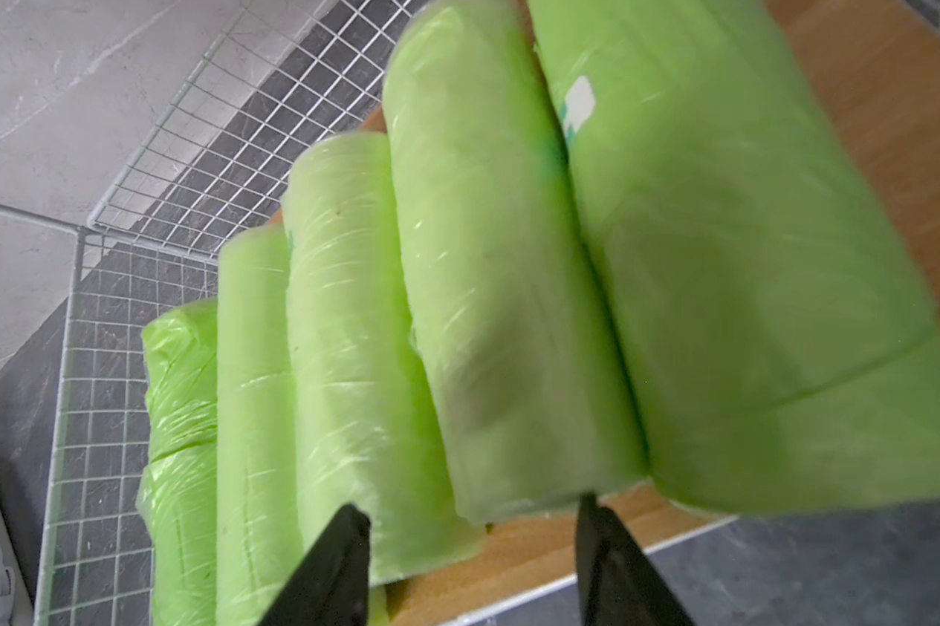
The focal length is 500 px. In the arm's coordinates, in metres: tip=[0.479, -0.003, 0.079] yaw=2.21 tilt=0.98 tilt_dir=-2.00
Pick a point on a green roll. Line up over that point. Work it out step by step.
Green roll: at (502, 258)
Where the gripper would land: (493, 524)
Error right in the image ≈ 0.005 m
Error up in the image ≈ 0.049 m
Image right, in the arm's axes = (cos(yaw), sin(yaw)) = (cos(2.21), sin(2.21)) = (-0.597, 0.803)
Image up, in the arm's axes = (-sin(yaw), cos(yaw)) = (-0.803, -0.597)
Move = error right × image right + error up × image up = 0.005 × (-0.597, 0.803) + 0.049 × (-0.803, -0.597) = (-0.042, -0.025) m
Goal = tip + move = (0.479, -0.003) + (-0.042, -0.025) = (0.437, -0.028) m
Length of the move = √((-0.042)² + (-0.025)²) = 0.049 m
Lined up already (within 0.02 m)? 0.049 ≥ 0.02, so no
